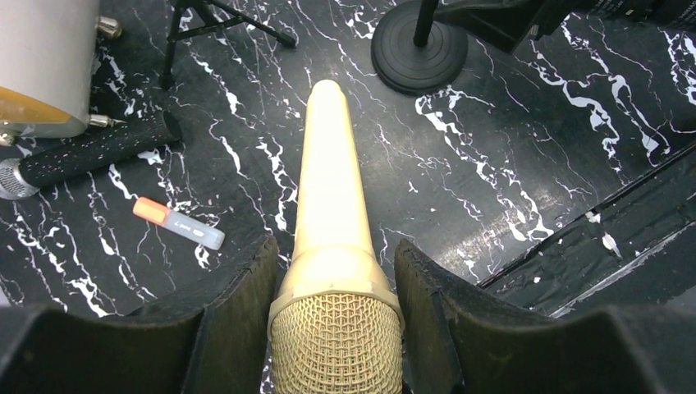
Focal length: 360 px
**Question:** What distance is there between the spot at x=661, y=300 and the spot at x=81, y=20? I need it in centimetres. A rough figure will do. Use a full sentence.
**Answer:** A straight line from the spot at x=661, y=300 to the spot at x=81, y=20 would be 69 cm long.

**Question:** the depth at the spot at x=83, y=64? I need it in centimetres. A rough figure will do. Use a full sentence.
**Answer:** From the viewpoint of this photo, the spot at x=83, y=64 is 37 cm away.

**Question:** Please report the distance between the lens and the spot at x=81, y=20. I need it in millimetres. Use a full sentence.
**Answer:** Measured from the camera, the spot at x=81, y=20 is 364 mm away.

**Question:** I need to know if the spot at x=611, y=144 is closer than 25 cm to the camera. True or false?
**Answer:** false

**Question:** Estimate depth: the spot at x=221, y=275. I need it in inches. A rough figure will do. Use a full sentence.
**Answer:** Seen from the camera, the spot at x=221, y=275 lies at a depth of 4 in.

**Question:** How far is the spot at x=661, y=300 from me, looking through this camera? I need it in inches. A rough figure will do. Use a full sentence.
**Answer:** Measured from the camera, the spot at x=661, y=300 is 15 in away.

